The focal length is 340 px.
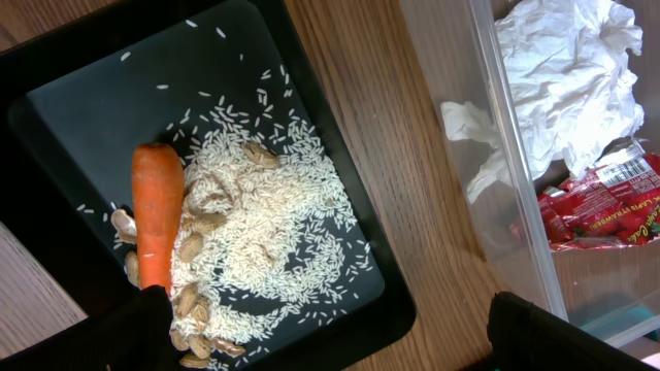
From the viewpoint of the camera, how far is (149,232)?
0.686 feet

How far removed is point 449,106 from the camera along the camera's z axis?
234mm

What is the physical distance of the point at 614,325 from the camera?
33.8cm

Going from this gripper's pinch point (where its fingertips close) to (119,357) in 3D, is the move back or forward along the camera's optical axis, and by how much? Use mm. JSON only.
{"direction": "back", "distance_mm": 21}

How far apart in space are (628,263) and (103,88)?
0.482 meters

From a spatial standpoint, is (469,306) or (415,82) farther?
(469,306)

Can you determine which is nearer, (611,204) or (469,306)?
(611,204)

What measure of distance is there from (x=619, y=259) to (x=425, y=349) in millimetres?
217

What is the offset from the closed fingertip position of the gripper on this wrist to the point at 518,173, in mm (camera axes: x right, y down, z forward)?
(95, -40, 72)

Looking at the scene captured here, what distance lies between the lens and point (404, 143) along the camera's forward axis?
254 millimetres

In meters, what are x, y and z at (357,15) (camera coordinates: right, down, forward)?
(0.017, -0.113, 0.221)

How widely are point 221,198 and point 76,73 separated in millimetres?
113

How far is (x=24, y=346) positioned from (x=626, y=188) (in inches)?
18.67

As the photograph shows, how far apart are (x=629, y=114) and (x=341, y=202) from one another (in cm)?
24.1

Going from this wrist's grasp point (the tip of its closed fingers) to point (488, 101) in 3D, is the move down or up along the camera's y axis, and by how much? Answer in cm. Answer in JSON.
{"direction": "up", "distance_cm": 7.6}

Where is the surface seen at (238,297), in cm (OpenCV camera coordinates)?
(-7.2, 8.6, 26.0)

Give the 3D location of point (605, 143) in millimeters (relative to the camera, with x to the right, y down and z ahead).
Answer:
(220, -34, 265)

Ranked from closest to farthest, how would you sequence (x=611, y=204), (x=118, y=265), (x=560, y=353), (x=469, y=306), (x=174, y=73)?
(x=560, y=353) < (x=174, y=73) < (x=118, y=265) < (x=611, y=204) < (x=469, y=306)

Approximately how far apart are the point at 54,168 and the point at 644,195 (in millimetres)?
422

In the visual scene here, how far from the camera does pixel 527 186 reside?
0.170 m

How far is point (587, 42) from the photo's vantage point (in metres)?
0.240

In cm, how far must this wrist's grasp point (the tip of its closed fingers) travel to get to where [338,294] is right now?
19.1

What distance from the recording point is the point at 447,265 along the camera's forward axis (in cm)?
29.4

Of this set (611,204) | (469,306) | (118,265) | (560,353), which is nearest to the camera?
(560,353)

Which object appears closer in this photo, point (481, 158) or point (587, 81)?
point (481, 158)

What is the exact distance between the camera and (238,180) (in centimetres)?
23.2

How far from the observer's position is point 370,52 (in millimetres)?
229
